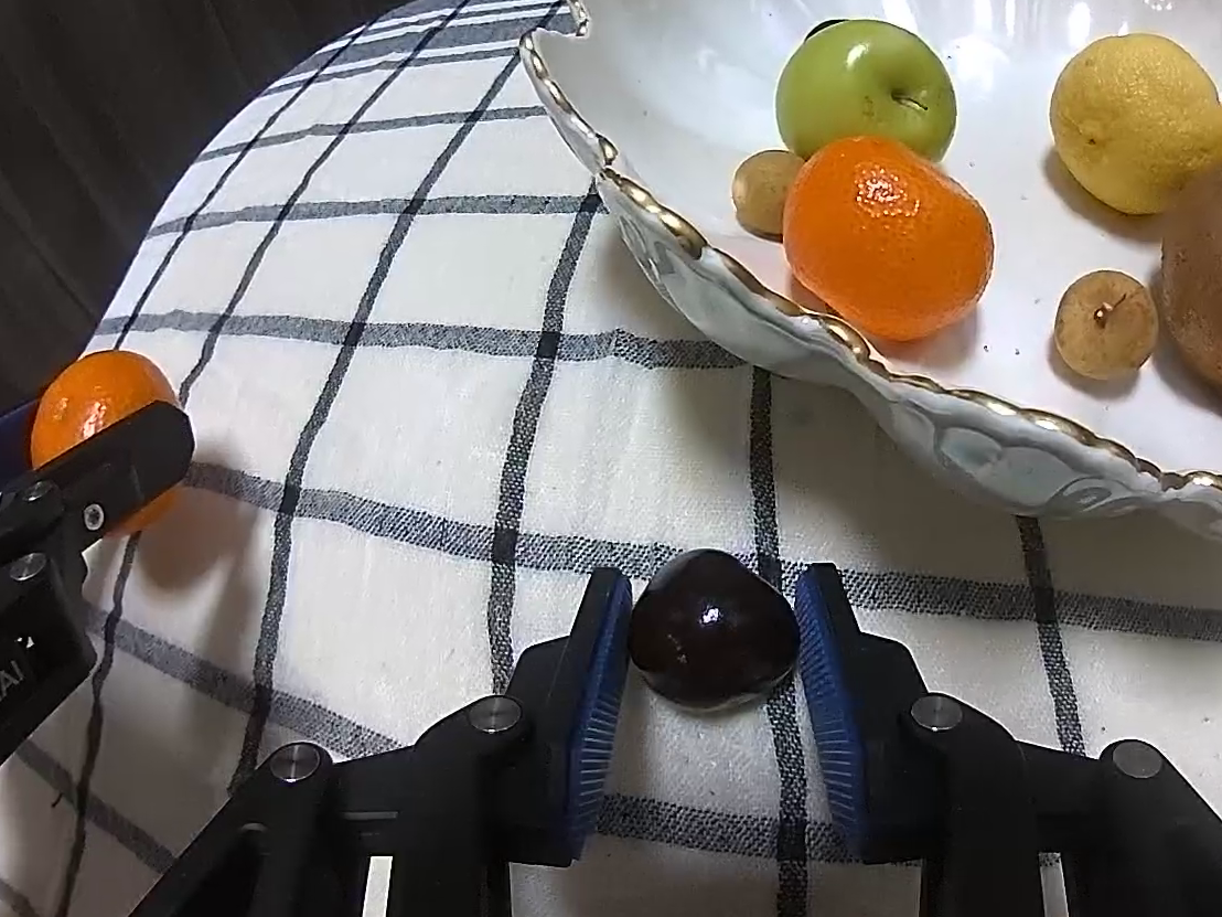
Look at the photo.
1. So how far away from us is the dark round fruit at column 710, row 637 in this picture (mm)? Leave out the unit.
110
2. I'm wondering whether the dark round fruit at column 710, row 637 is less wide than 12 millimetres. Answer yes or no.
no
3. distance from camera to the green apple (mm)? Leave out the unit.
151
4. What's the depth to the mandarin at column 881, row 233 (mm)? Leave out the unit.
129
